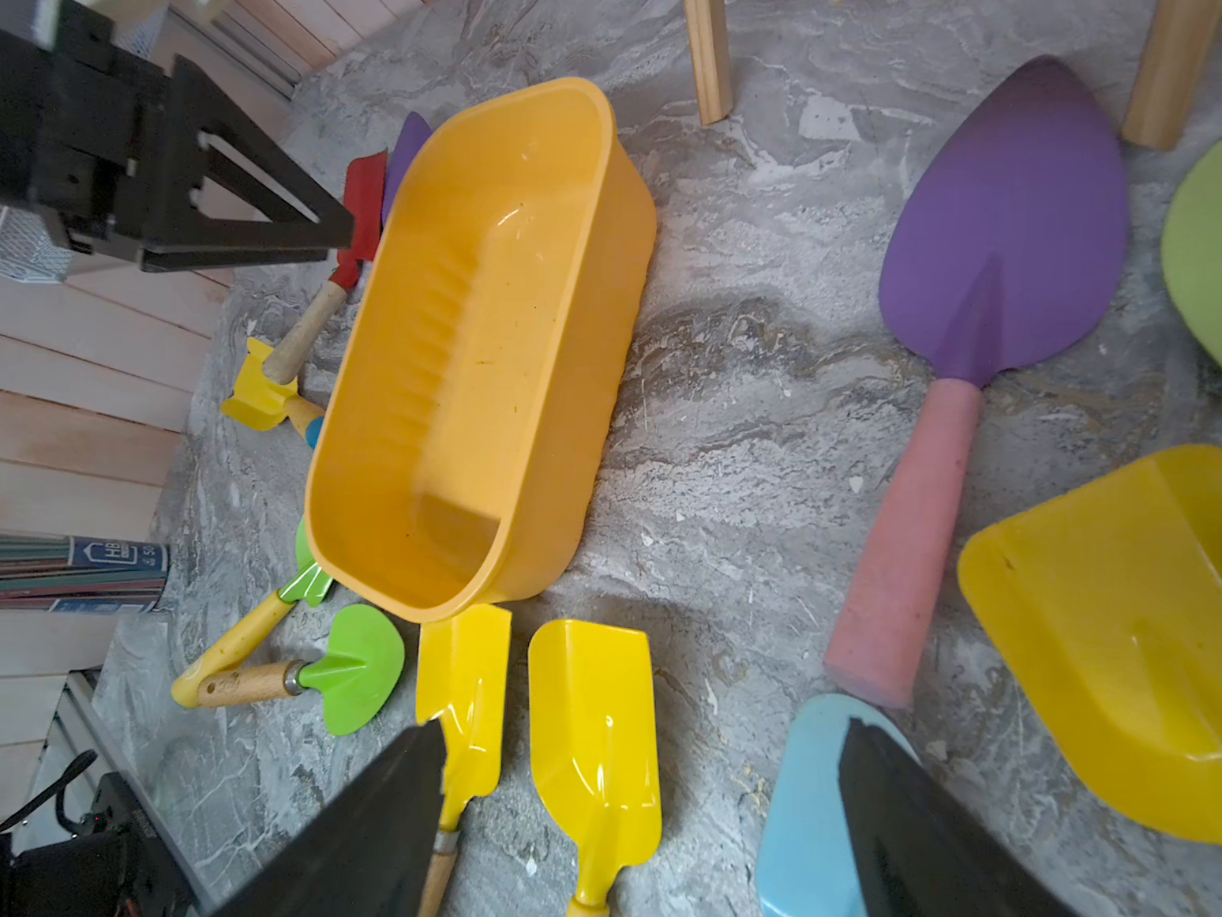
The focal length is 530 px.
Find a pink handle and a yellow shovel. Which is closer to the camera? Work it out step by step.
Pink handle: pixel (874, 653), depth ~ 15.7 cm
Yellow shovel: pixel (590, 663), depth ~ 23.3 cm
Depths: 15.7 < 23.3
Closer: pink handle
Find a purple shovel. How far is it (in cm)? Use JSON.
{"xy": [1005, 252], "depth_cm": 19.1}
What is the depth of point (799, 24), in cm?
27.2
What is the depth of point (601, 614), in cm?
25.5
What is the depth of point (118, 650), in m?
0.55
